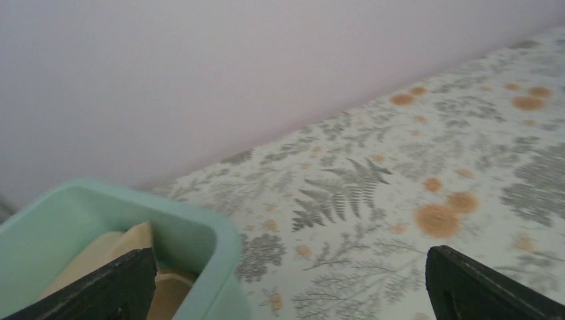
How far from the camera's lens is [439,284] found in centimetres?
8.6

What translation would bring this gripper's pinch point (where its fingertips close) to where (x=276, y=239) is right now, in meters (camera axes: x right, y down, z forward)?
(-0.011, 0.062, 0.251)

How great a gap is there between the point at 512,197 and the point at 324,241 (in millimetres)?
218

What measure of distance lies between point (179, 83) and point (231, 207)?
18.9 cm

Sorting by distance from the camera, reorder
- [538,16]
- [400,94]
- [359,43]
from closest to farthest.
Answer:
[359,43] → [400,94] → [538,16]

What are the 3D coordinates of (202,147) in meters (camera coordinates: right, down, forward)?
(-0.133, -0.020, 0.475)

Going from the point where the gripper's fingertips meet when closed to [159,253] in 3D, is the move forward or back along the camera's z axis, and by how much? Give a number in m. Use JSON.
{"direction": "forward", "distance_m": 0.160}

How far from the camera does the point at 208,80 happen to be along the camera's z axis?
0.41 m

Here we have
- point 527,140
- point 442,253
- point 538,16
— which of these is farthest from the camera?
point 538,16

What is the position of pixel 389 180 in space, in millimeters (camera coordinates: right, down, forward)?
(139, 28, 380)

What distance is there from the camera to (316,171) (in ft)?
1.39

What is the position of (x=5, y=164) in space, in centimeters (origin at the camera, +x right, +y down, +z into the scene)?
(-37.4, 0.7, 38.4)

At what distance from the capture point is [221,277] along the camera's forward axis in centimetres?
16.5

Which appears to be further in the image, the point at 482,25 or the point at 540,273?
the point at 482,25

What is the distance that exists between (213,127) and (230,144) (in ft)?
0.15

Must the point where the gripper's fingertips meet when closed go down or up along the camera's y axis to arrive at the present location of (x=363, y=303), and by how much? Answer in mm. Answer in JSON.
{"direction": "down", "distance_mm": 101}

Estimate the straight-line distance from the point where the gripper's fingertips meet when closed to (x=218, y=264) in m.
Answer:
0.09

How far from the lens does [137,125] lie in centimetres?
41.6

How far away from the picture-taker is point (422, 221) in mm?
324

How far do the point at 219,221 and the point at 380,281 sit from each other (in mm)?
184

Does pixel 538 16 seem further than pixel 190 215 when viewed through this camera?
Yes

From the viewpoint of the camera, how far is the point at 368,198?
364mm

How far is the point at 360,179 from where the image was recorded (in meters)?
0.39

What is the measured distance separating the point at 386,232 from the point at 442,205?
2.96 inches

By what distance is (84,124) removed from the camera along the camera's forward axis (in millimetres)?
389

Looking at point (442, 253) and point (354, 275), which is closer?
point (442, 253)

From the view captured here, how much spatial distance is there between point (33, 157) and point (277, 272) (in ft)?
1.20
